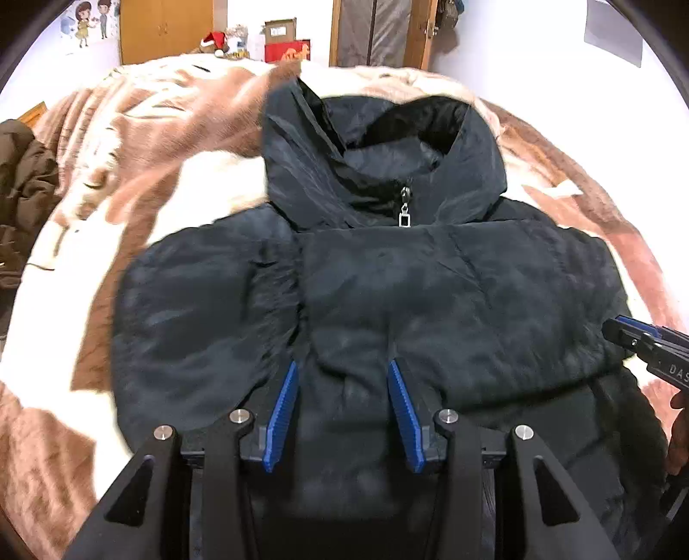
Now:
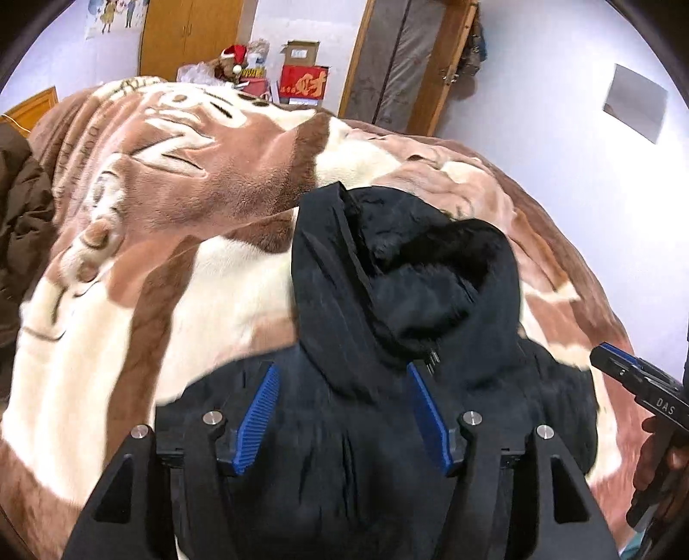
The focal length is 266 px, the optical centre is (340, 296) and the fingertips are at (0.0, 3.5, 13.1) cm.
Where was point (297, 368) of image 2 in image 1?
[265, 217]
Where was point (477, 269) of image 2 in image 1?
[447, 140]
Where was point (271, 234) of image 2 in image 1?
[250, 143]
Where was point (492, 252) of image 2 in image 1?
[459, 119]
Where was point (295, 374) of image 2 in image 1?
[261, 218]
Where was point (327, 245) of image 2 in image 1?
[290, 121]
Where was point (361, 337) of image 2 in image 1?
[327, 185]
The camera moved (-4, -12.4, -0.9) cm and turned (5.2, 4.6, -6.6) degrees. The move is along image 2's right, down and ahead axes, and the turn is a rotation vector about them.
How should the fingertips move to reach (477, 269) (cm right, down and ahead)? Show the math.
In image 1: (447, 140)
Lens distortion: too large to triangulate
Estimated depth ≈ 30.5 cm
Right of the camera ≈ 17.3 cm
Down from the camera ≈ -3.5 cm
From the fingertips = (right, down, depth) - fingertips = (17.3, -3.5, 30.5) - (0.0, 3.5, 13.1) = (17.3, -7.0, 17.4) cm
Between the fingers? no
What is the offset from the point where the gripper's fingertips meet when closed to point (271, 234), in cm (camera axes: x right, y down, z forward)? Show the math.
In image 1: (250, 143)
Lens distortion: too large to triangulate
Estimated depth ≈ 34.0 cm
Right of the camera ≈ -9.2 cm
Down from the camera ≈ -8.2 cm
From the fingertips = (right, down, depth) - fingertips = (-9.2, -8.2, 34.0) - (0.0, 3.5, 13.1) = (-9.2, -11.7, 20.9) cm
Between the fingers? no
